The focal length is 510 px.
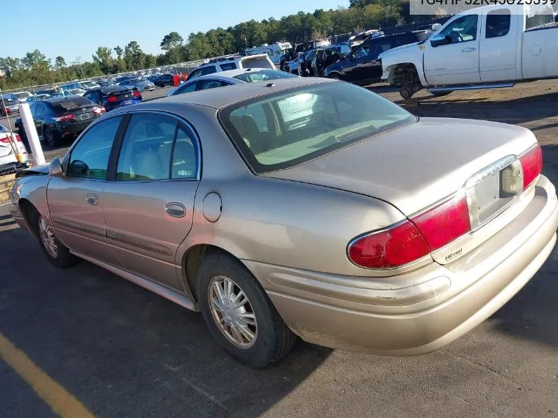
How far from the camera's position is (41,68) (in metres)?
77.4

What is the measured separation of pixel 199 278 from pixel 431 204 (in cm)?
155

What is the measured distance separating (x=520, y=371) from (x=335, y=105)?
2060 millimetres

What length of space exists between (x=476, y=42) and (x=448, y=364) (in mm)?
9563

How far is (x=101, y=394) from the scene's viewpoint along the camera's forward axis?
3200 millimetres

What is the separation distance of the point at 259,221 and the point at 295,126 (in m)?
0.98

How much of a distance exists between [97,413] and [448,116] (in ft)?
31.4

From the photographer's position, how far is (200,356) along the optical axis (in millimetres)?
3488

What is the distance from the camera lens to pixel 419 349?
250cm

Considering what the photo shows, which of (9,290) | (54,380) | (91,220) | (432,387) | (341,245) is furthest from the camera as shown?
(9,290)

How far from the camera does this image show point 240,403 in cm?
293

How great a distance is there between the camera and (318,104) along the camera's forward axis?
3.67 m

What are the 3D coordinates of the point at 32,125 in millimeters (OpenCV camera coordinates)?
(-5002, -1707, 10364)

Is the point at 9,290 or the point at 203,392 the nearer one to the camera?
the point at 203,392

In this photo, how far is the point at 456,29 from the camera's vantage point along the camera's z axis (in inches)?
447

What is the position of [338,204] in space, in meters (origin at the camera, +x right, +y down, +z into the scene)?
(0.28, -0.02, 2.46)

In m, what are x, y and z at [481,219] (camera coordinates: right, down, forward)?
(1.06, 0.06, 2.72)

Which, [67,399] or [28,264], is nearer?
[67,399]

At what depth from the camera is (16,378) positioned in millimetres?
3504

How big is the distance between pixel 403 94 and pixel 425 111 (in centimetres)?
181

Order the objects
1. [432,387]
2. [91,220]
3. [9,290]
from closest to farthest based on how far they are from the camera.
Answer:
[432,387], [91,220], [9,290]

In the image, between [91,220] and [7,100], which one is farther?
[7,100]

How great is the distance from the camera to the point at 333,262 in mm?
2463
